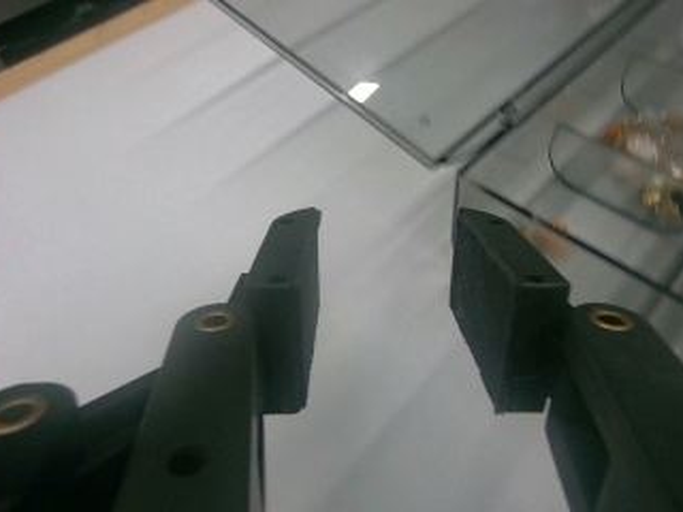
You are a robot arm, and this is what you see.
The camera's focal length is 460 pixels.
### The spot at pixel <272, 361> or the spot at pixel <43, 208>: which one is nearer the camera?
spot at pixel <272, 361>

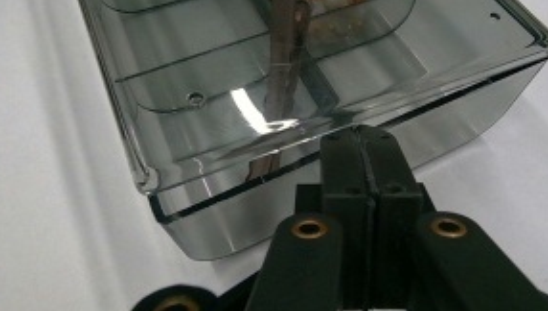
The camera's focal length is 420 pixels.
### The spot at pixel <217, 8> or the end wall at pixel <290, 189>: which one is nearer the camera?
end wall at pixel <290, 189>

